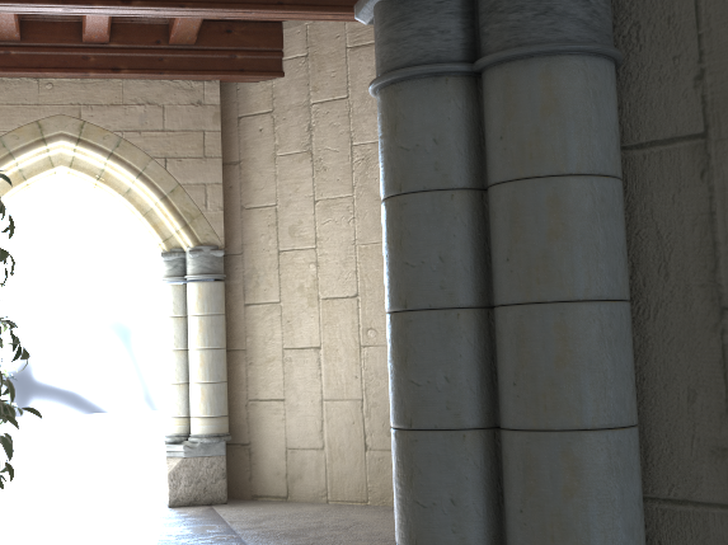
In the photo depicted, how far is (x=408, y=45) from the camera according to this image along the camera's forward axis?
7.34ft

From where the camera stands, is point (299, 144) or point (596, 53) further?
point (299, 144)

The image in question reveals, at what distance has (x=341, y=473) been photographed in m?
7.49

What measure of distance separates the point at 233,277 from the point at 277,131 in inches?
42.8

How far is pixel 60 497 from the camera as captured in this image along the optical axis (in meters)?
8.30

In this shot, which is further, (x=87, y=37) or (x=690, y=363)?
(x=87, y=37)

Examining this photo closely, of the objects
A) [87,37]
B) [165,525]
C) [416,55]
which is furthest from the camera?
[87,37]

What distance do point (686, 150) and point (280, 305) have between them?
227 inches

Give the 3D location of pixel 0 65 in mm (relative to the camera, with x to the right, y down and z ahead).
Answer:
(-2429, -1384, 7375)

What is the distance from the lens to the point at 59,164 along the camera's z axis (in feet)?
25.2

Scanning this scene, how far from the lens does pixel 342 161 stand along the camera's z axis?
7.59 meters

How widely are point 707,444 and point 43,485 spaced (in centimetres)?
787

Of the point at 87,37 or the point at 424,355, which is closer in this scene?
the point at 424,355

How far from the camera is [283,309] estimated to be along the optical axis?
777 centimetres

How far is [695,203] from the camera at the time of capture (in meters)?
2.14

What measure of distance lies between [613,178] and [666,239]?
0.55 feet

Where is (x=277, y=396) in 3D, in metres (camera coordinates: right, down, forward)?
(-0.60, 0.86, 7.77)

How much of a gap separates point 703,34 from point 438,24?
19.5 inches

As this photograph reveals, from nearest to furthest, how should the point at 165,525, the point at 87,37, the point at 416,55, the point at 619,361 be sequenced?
the point at 619,361
the point at 416,55
the point at 165,525
the point at 87,37

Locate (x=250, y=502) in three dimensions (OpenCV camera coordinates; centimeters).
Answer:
(-77, 157, 769)

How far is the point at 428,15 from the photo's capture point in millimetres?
2226

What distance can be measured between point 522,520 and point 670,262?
0.56m

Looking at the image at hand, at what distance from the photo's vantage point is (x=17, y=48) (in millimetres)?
7402
